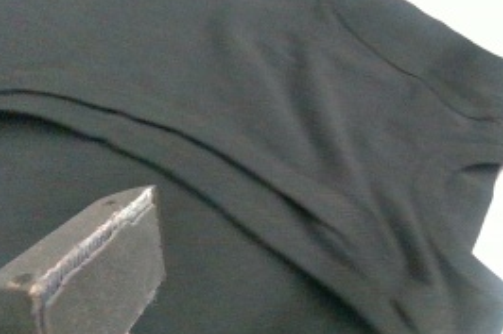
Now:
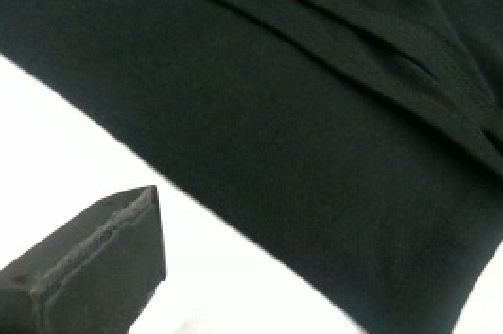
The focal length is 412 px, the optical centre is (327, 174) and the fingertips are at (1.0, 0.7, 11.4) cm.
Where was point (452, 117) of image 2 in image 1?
[364, 289]
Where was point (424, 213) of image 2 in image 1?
out of view
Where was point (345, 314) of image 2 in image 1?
out of view
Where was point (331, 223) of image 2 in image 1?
out of view
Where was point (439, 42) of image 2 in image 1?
[355, 209]
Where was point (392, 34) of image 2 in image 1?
[314, 202]
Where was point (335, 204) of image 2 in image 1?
out of view
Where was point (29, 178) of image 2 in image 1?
out of view
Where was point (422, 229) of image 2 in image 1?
out of view
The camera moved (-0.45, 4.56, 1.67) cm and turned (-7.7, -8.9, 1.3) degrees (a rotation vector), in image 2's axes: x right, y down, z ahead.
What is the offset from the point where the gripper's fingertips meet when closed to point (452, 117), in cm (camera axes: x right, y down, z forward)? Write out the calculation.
In image 1: (364, 289)
Lens distortion: small
Without the rotation = (364, 289) rotated by (7.7, 8.9, -1.3) degrees = (430, 232)
Parallax in y = 232 − 117 = 115 px
Pixels from centre = 232 − 174 = 58 px
Depth = (focal length × move down − pixels from centre × move ahead) ÷ parallax = (412 × 4.56 − 58 × 1.67) ÷ 115 = (1878.72 − 96.86) ÷ 115 = 1781.86 ÷ 115 = 15.5 cm
Right of the camera = (x − centre x) × depth ÷ focal length = (452 − 327) × 15.5 ÷ 412 = 4.7 cm
Down from the camera = (y − centre y) × depth ÷ focal length = (117 − 174) × 15.5 ÷ 412 = -2.1 cm
From the fingertips = (right, down, depth) − fingertips = (4.7, -2.1, 15.5) − (1.0, 0.7, 11.4) = (3.7, -2.8, 4.1) cm
Is that point where the fingertips would close? no
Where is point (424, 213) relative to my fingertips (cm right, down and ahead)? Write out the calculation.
In image 1: out of view, so can't triangulate
Depth by eye ≈ 14.1 cm
Right of the camera = (x − centre x) × depth ÷ focal length = (424 − 327) × 14.1 ÷ 412 = 3.3 cm
Down from the camera = (y − centre y) × depth ÷ focal length = (213 − 174) × 14.1 ÷ 412 = 1.3 cm
From the fingertips = (right, down, depth) − fingertips = (3.3, 1.3, 14.1) − (1.0, 0.7, 11.4) = (2.3, 0.6, 2.7) cm
Is that point where the fingertips would close? no
